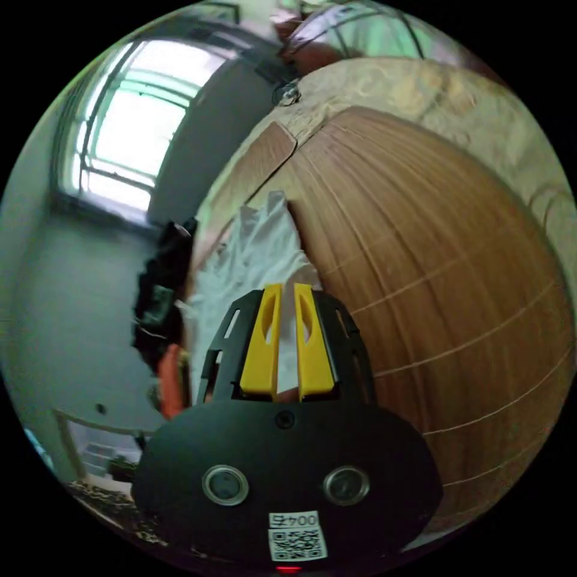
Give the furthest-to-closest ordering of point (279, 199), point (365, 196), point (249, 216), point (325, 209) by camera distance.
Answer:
point (249, 216) > point (279, 199) > point (325, 209) > point (365, 196)

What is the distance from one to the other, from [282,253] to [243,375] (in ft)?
0.766

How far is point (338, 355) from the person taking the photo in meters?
0.071

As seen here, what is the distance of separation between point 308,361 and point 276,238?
0.833ft

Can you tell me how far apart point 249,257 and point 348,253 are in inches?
8.87

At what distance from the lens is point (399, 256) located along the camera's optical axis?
0.152 m

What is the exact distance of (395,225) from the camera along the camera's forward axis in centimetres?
15.9

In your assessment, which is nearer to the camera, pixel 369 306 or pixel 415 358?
pixel 415 358

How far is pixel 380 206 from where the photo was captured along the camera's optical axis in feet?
0.575

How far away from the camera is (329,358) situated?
0.070 m

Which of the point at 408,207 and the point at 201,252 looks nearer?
the point at 408,207

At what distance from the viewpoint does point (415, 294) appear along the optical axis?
5.30 inches

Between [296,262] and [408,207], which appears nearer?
[408,207]

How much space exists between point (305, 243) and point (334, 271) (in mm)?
76

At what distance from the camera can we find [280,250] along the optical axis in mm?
276

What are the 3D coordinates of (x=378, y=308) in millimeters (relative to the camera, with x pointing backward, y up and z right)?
(-159, -16, 92)

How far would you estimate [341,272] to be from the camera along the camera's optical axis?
0.658 feet

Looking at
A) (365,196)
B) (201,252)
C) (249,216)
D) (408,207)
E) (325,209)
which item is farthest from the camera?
(201,252)

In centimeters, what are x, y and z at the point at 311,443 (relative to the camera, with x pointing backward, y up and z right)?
(-3.8, -4.5, 0.6)

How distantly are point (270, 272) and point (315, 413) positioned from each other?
257 millimetres

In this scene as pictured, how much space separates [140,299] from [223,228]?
2.337ft

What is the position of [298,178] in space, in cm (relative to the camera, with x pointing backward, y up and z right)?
(-30.7, 24.2, 1.8)

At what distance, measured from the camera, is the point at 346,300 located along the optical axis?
18.8 centimetres
